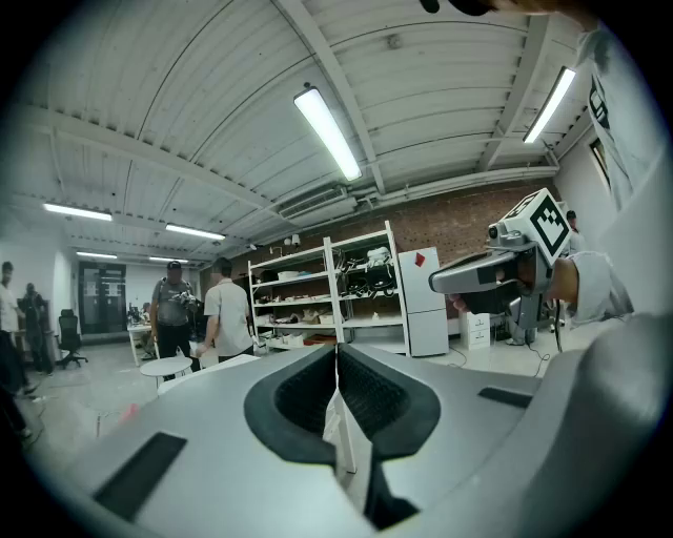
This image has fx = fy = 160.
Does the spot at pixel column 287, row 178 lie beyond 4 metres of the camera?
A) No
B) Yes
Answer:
A)
